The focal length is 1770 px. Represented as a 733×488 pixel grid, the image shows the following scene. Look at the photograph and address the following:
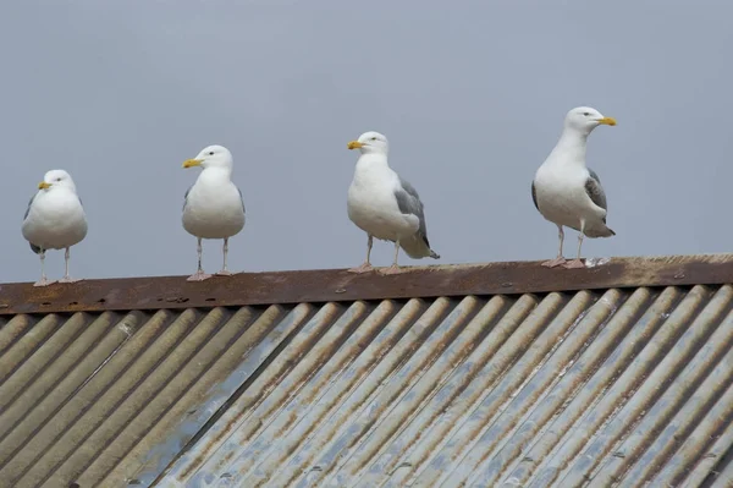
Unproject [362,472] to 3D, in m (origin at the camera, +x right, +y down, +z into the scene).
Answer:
(-0.03, 1.43, 11.12)

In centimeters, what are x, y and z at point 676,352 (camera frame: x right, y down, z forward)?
(201, 70, 1147)

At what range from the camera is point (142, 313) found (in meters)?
14.2

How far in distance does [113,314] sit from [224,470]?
3.09 metres

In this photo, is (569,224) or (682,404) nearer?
(682,404)

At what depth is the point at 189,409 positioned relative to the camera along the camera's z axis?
12.4 metres

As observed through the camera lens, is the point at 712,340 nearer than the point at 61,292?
Yes

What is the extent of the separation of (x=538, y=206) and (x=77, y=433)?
448 cm

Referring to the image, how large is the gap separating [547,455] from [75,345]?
4.64 meters

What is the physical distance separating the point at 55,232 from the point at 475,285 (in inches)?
216

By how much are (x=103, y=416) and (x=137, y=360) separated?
2.66 feet

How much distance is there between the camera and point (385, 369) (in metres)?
12.3

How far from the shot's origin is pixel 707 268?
12367mm

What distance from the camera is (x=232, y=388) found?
41.4 ft

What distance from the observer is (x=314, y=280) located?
1388 cm

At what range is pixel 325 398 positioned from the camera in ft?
39.8

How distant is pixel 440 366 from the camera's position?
478 inches

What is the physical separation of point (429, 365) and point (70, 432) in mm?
2599

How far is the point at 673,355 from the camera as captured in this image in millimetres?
11445

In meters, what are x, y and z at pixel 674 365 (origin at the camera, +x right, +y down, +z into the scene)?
(1.97, 0.77, 11.33)
